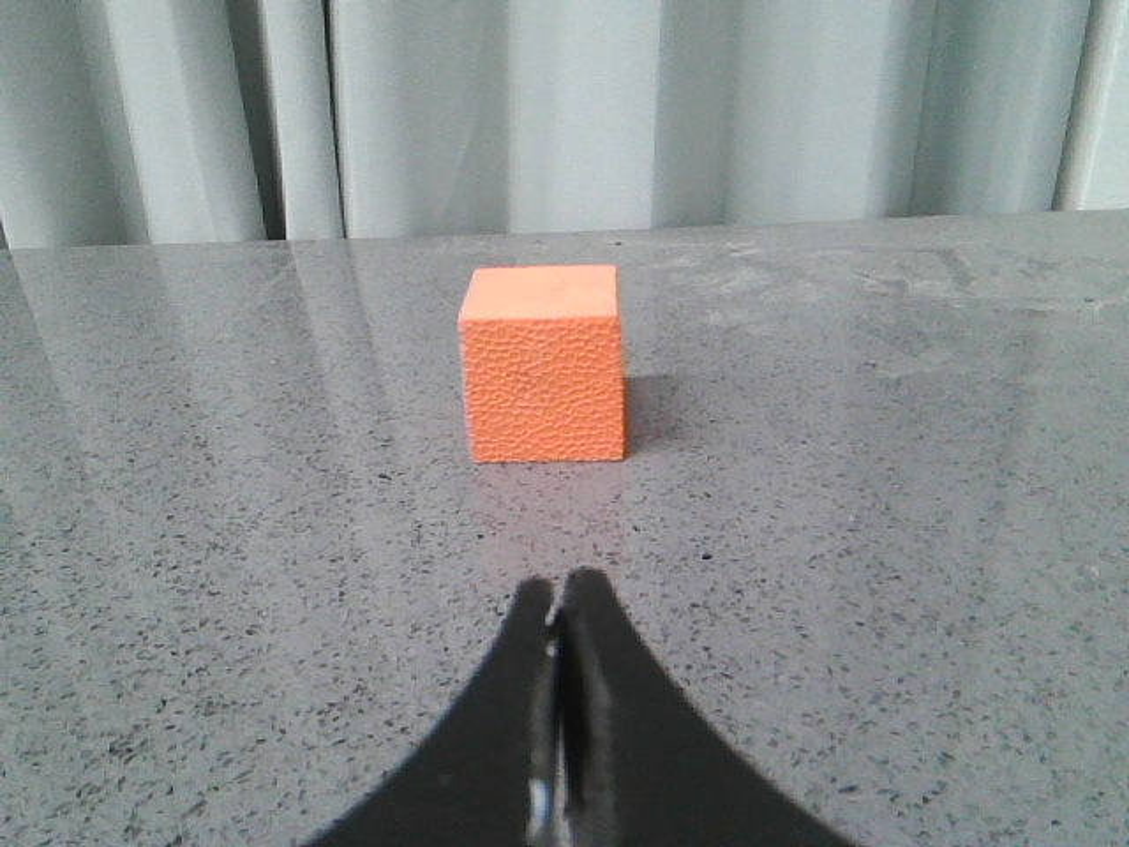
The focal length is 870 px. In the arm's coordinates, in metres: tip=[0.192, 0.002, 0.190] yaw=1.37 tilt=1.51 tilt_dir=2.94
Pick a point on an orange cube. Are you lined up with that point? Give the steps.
Orange cube: pixel (538, 327)
Going straight down, the gripper lands: below the picture
Gap right in the picture ≈ -0.013 m
Gap up in the picture ≈ 0.199 m
Picture right, in the arm's axes = (cos(yaw), sin(yaw)) = (cos(1.37), sin(1.37)) = (0.199, 0.980)
Picture up, in the arm's axes = (-sin(yaw), cos(yaw)) = (-0.980, 0.199)
Move = gap right × picture right + gap up × picture up = -0.013 × (0.199, 0.980) + 0.199 × (-0.980, 0.199) = (-0.198, 0.027) m
New position = tip + move = (0.192, 0.002) + (-0.198, 0.027) = (-0.006, 0.029) m
Distance to move = √((-0.198)² + 0.027²) = 0.200 m
Lined up (within 0.02 m)? 0.200 ≥ 0.02, so no
